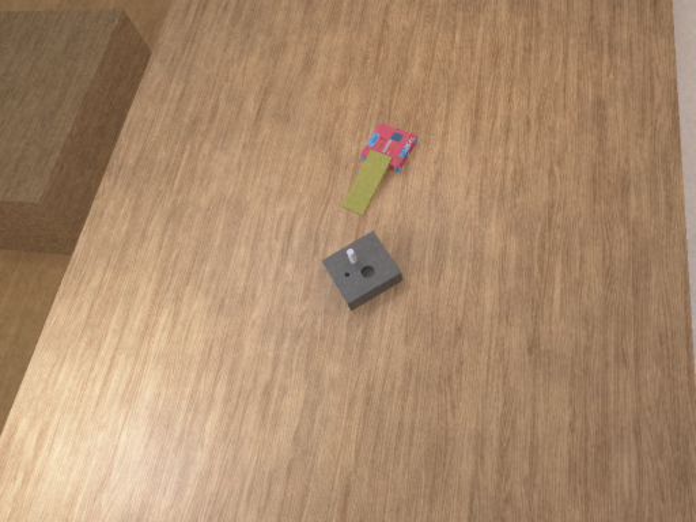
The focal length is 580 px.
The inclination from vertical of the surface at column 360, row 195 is 80 degrees.
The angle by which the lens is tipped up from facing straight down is 27 degrees.
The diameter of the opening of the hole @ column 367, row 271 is 2 centimeters.
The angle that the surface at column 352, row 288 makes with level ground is 0 degrees.
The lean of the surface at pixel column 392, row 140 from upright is 90 degrees.
